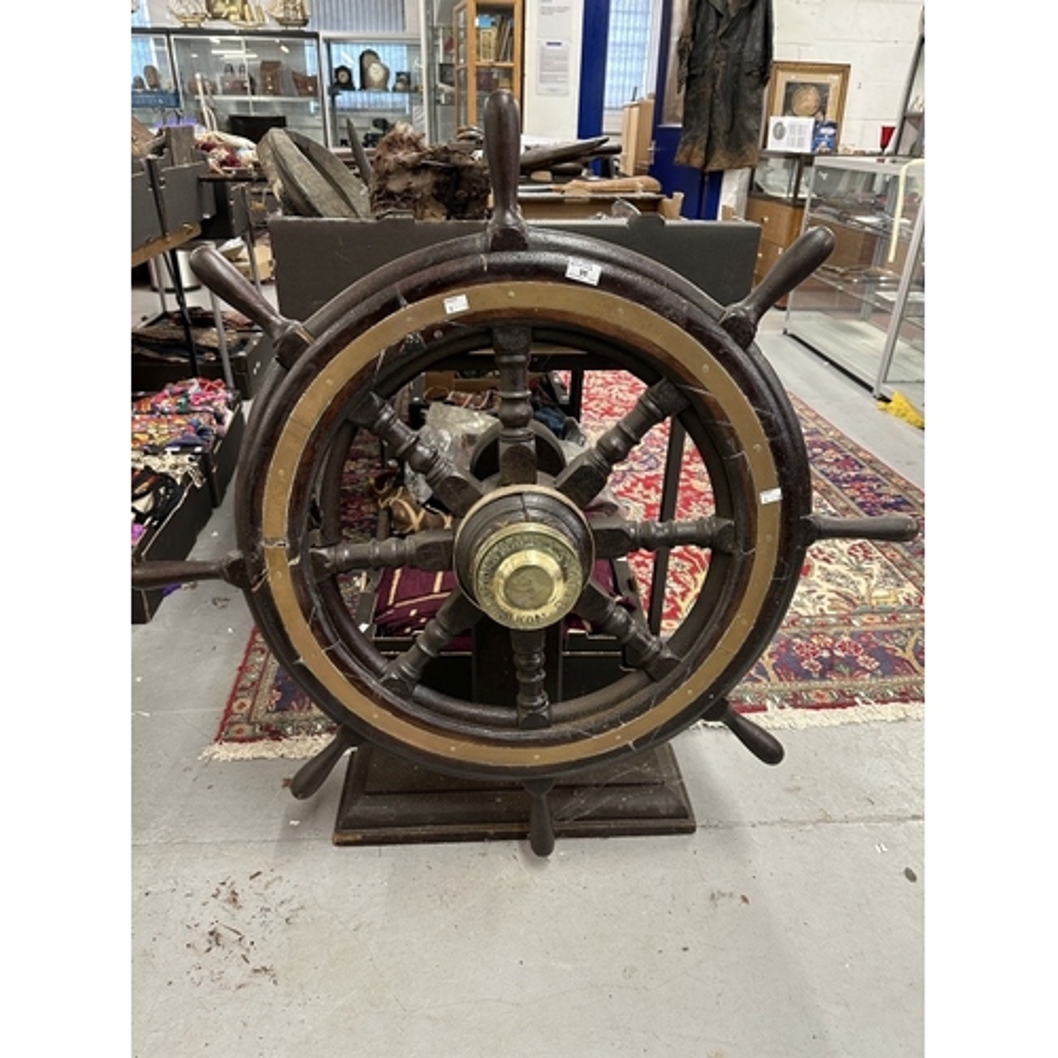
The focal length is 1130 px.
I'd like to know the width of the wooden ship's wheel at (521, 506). 103 cm
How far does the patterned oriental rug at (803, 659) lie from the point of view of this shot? 226 cm
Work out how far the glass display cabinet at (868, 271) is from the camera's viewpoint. 411 cm
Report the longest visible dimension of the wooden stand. 57 cm
